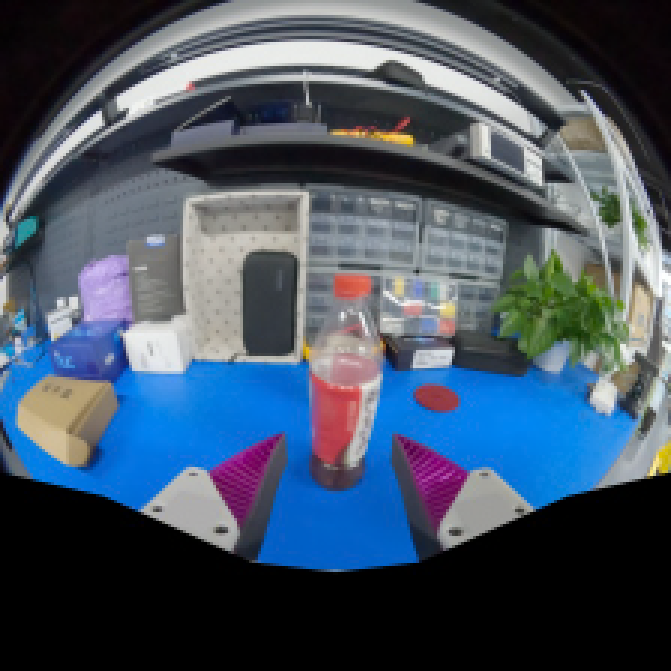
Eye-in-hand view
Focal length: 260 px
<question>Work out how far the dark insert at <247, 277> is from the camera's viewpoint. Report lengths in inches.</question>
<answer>18.6 inches.</answer>
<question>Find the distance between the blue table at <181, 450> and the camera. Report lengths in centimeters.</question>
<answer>28.1 centimeters.</answer>
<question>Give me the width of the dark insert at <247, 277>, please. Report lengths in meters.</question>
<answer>0.102 meters.</answer>
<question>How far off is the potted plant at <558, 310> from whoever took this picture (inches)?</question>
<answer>15.6 inches.</answer>
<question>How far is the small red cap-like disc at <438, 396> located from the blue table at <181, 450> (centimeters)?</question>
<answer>43.6 centimeters.</answer>
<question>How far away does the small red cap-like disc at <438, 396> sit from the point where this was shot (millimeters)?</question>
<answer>451 millimeters.</answer>
